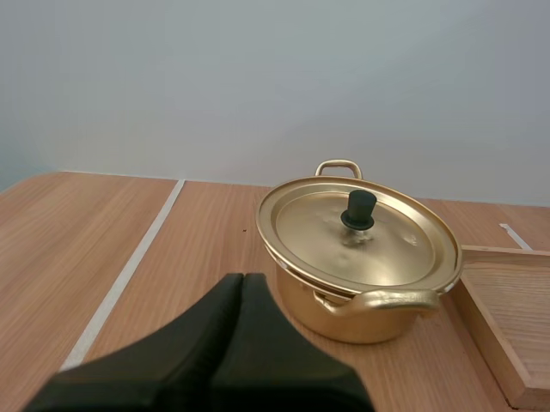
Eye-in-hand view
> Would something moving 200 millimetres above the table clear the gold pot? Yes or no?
yes
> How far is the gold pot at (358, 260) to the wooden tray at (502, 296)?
176 millimetres
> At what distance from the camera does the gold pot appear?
246 millimetres
